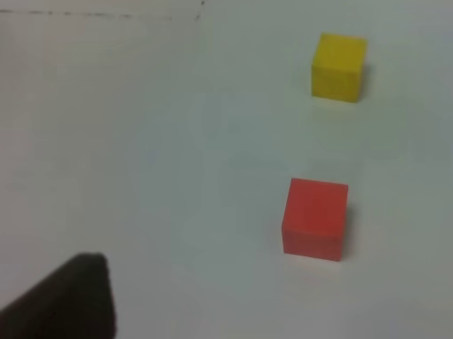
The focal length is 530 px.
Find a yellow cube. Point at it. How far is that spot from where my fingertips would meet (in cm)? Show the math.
Where the fingertips would meet: pixel (303, 276), depth ≈ 12.0 cm
Yellow cube: pixel (337, 67), depth ≈ 43.9 cm
Forward = object depth - fingertip depth = 43.9 - 12.0 = 31.9 cm
Right of the fingertips ≈ 4.1 cm
Down from the fingertips ≈ -8.9 cm
Total distance = √(forward² + right² + down²) = √(31.9² + 4.1² + (-8.9)²) = 33.4 cm
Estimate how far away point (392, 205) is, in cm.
40.1
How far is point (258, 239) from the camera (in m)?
0.387
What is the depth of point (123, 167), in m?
0.431
